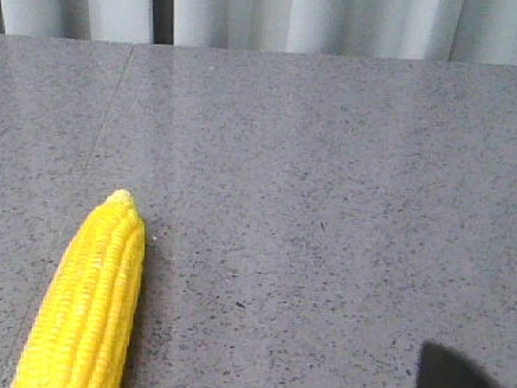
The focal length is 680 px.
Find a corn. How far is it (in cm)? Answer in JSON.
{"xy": [68, 376], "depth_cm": 30.5}
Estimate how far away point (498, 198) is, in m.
0.497
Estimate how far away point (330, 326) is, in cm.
39.6
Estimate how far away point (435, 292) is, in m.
0.419
